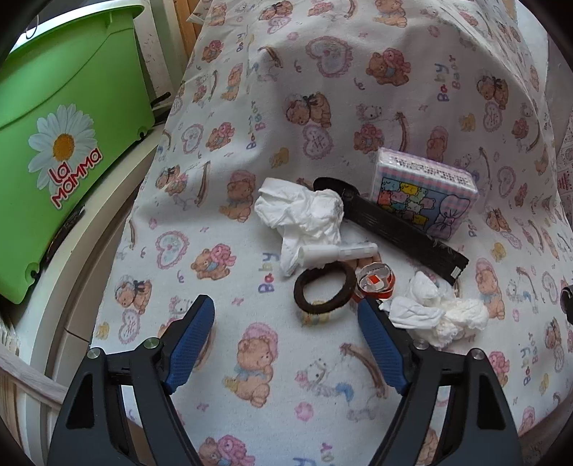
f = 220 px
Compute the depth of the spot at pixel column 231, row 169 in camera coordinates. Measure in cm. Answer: Maybe 16.1 centimeters.
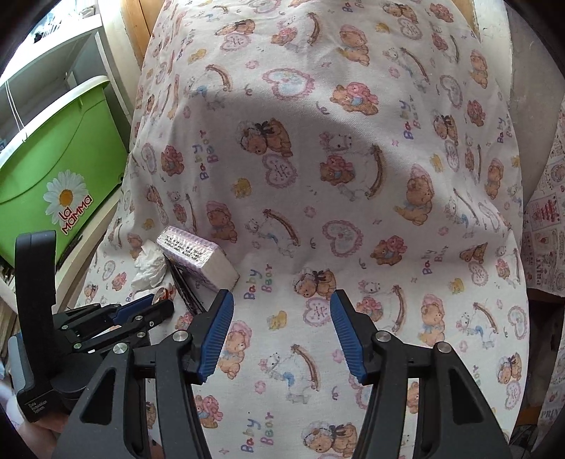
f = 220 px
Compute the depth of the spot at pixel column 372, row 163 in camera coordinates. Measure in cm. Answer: Maybe 11.9 centimeters.
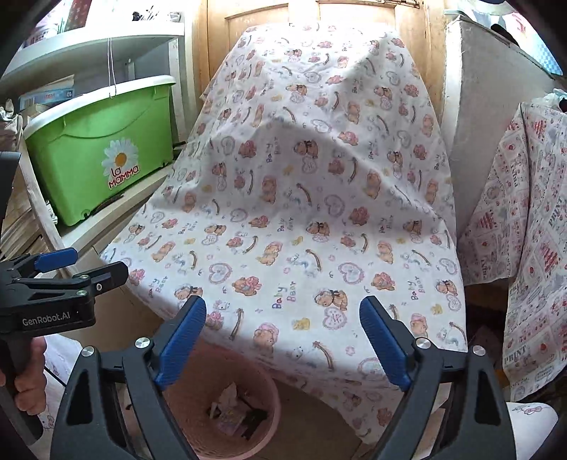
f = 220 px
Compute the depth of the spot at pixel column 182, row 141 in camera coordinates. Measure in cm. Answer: Maybe 62.7 centimeters.
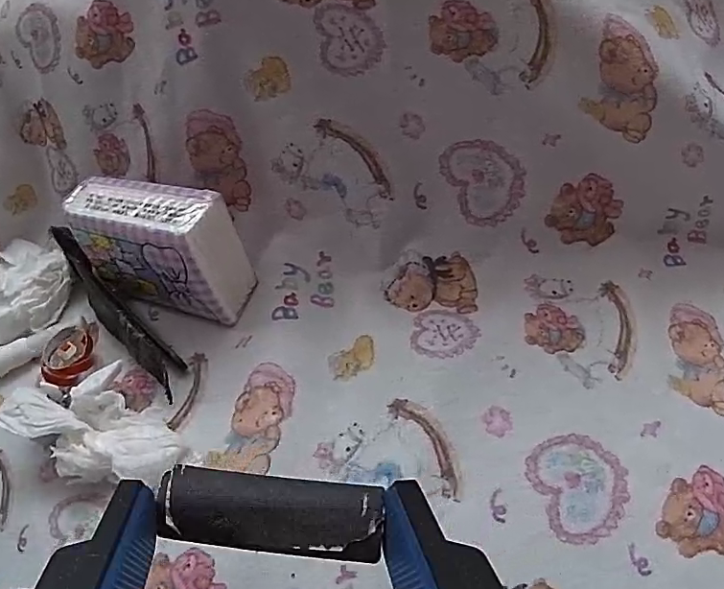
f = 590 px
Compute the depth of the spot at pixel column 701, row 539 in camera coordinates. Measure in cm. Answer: Maybe 14.6 centimeters.
